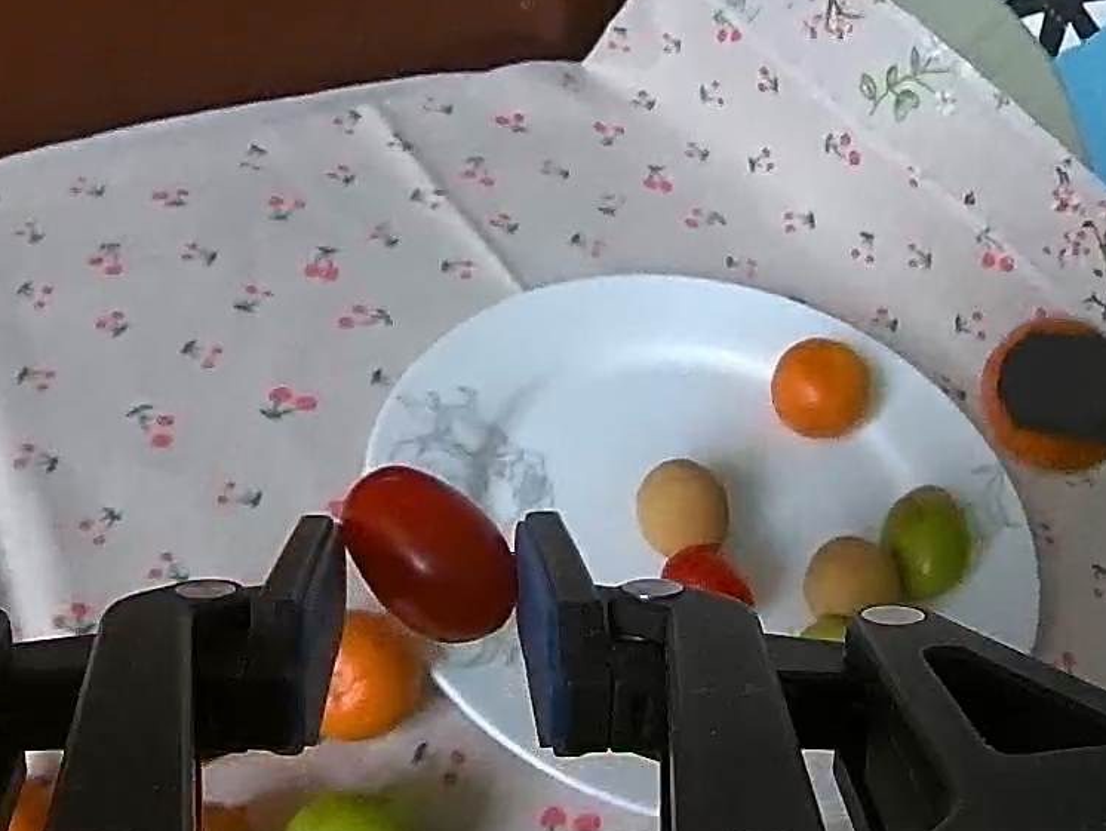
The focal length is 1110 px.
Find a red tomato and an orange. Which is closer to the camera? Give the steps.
Red tomato: at (424, 545), depth: about 14.5 cm
Orange: at (820, 391), depth: about 33.8 cm
Compare the depths: 14.5 < 33.8
Closer: red tomato
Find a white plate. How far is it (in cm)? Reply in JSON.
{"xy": [556, 398], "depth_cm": 35.5}
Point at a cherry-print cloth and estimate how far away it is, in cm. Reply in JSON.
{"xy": [54, 385], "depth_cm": 33.9}
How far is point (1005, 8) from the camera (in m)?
0.35
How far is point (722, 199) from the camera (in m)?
0.46
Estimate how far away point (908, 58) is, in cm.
39.6
